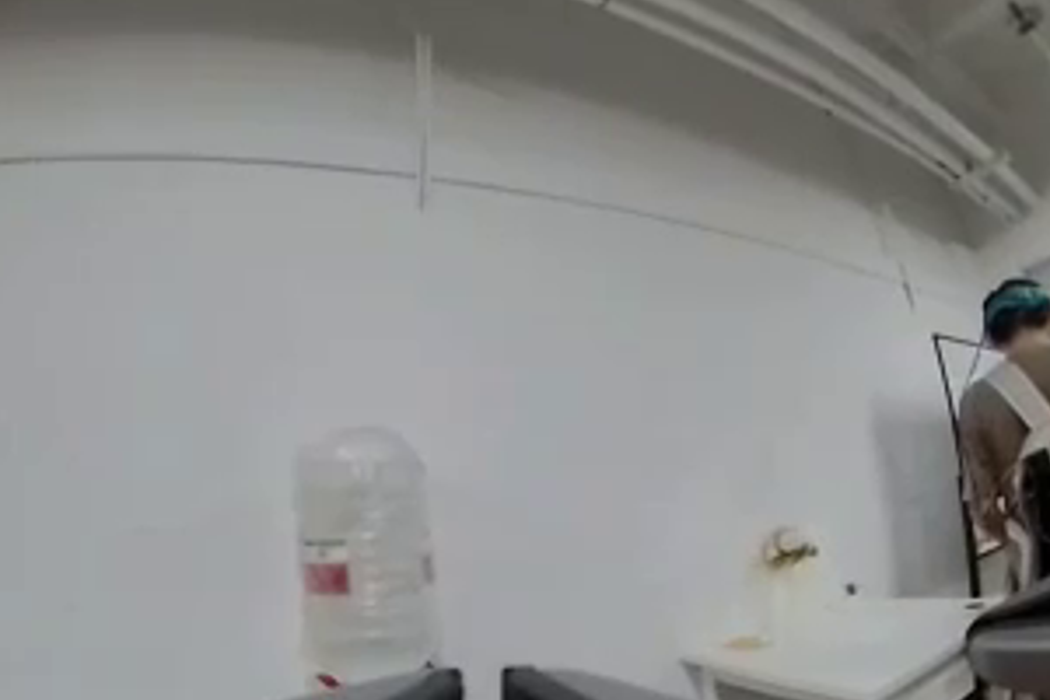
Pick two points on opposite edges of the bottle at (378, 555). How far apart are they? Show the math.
Actual size ~ 24.0 cm
Edges: (301, 560), (431, 552)
Apparent size = sqrt((431 - 301)**2 + (560 - 552)**2) = 130 px
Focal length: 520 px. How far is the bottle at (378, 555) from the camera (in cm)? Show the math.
Distance = focal length * actual size / apparent size = 520 * 24.0 / 130 = 96.0 cm
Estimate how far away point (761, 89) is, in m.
2.17
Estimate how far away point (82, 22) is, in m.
1.18
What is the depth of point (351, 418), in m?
1.20
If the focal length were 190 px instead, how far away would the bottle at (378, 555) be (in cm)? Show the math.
Distance = focal length * actual size / apparent size = 190 * 24.0 / 130 = 35.1 cm
